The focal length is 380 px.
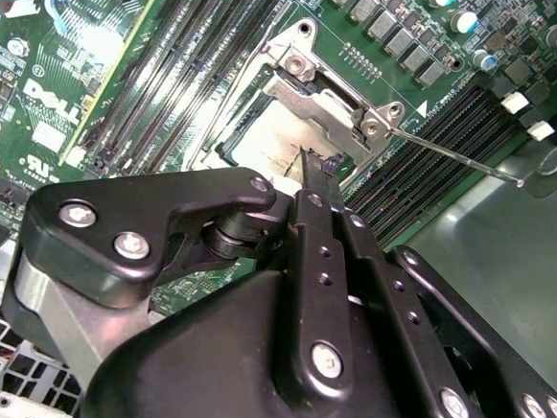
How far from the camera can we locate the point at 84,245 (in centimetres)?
6.6

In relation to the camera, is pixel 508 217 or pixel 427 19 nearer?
pixel 427 19

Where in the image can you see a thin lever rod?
[455, 156]

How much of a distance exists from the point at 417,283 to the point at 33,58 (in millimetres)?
181

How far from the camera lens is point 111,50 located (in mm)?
163

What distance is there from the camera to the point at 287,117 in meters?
0.171

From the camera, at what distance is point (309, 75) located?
16.7 cm

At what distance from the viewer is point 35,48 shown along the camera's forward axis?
162mm

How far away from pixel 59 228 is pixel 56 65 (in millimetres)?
135

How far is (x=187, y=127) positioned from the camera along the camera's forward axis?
0.179 meters

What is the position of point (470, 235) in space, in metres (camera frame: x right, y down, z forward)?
(0.097, 0.013, 0.191)

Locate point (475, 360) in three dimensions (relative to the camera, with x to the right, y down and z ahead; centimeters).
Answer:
(4.9, 3.7, 9.3)

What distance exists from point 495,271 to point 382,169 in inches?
2.75

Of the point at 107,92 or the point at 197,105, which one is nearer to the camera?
the point at 107,92

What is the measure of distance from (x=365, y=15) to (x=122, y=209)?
12.4 centimetres

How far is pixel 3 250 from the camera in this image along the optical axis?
23.9 cm

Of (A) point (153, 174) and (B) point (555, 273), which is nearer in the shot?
(A) point (153, 174)

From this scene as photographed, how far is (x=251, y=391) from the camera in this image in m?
0.061
